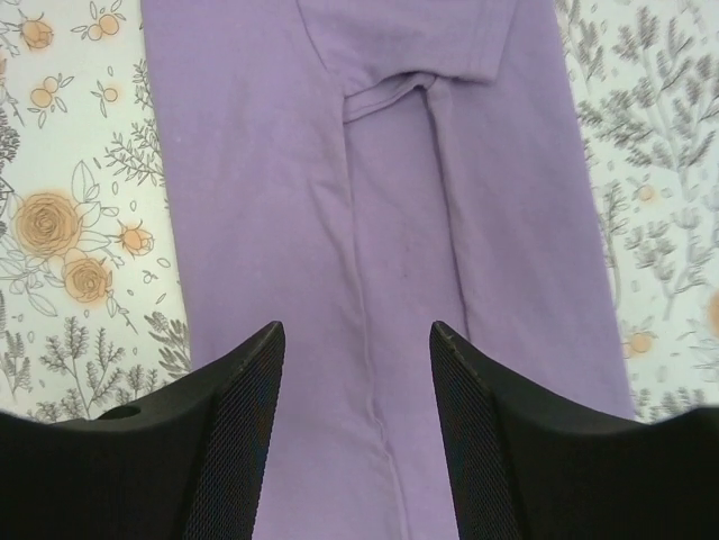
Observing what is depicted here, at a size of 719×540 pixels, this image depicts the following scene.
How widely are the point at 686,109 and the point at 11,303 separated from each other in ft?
1.428

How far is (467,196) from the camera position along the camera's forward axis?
0.863ft

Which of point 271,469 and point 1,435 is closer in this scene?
point 1,435

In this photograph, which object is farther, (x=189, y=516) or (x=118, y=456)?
(x=189, y=516)

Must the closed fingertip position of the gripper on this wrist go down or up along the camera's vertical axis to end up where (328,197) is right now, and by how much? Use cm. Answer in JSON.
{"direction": "up", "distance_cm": 6.6}

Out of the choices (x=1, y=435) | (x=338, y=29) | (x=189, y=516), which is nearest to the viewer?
(x=1, y=435)

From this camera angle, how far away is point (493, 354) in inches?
10.67

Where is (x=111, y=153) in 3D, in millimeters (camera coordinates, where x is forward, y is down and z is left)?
(268, -74, 152)

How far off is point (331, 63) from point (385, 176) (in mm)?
75

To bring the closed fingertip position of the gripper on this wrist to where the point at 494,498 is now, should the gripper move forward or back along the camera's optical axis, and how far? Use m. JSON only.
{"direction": "back", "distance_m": 0.069}

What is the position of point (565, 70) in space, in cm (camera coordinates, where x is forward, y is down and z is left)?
(26.6, -12.5, -12.5)

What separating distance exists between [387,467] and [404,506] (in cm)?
2.7

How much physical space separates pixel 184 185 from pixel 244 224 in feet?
0.143

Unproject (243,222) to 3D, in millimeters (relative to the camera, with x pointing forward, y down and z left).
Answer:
(269, -32, 71)

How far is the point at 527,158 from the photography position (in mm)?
266

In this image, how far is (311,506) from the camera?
27.0 centimetres

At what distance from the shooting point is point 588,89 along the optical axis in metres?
0.272

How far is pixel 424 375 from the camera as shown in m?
0.271

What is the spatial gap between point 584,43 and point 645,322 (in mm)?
178

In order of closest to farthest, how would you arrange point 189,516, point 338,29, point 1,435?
1. point 1,435
2. point 189,516
3. point 338,29

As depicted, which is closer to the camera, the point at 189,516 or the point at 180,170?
the point at 189,516

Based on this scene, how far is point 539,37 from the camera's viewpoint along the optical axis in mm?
264

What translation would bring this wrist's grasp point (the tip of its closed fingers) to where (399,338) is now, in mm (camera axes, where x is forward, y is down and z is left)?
(122, 19, -26)

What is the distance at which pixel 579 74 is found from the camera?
0.272m

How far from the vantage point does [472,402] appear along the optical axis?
0.313 feet

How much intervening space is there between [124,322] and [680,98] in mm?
372

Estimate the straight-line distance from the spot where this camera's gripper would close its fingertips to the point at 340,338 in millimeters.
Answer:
123
